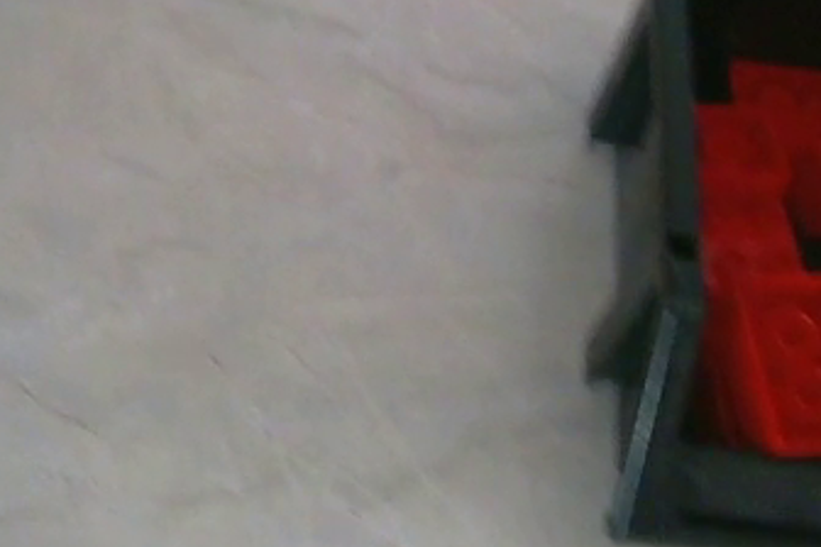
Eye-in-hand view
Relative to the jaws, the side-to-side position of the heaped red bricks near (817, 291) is 4.6 inches to the right.
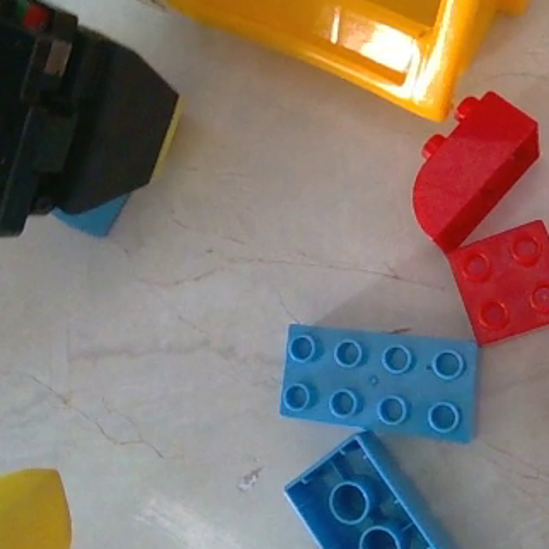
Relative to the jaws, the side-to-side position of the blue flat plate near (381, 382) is 1.0 inches to the right.
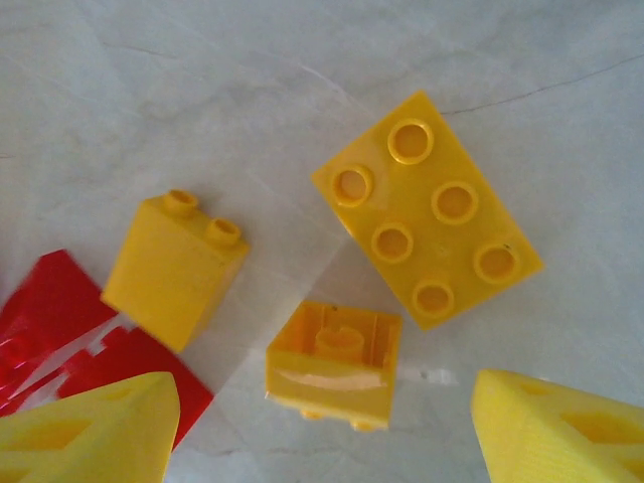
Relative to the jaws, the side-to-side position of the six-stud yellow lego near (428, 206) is 0.9 inches to the right.
